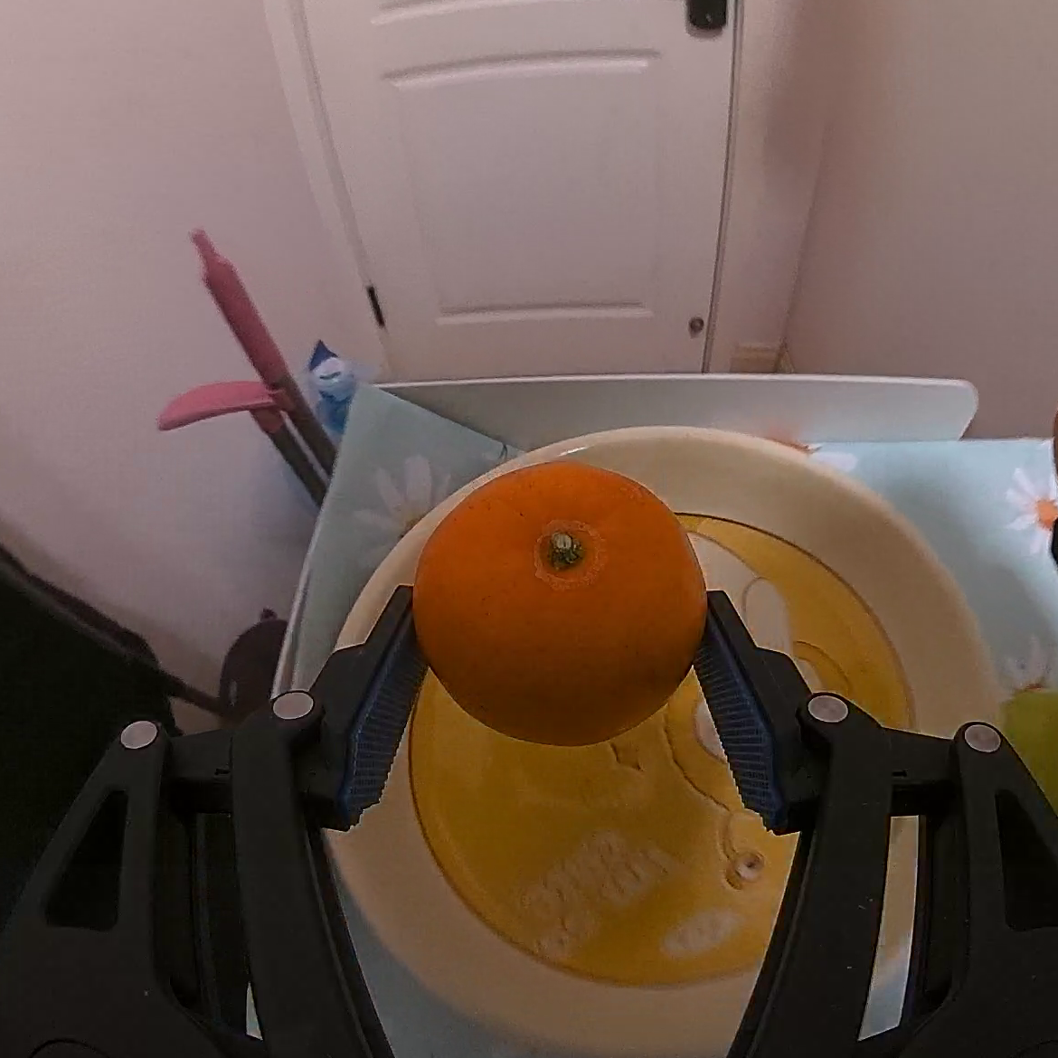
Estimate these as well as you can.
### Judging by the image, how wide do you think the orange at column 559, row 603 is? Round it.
2 inches.

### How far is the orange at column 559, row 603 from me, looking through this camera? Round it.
3 inches.

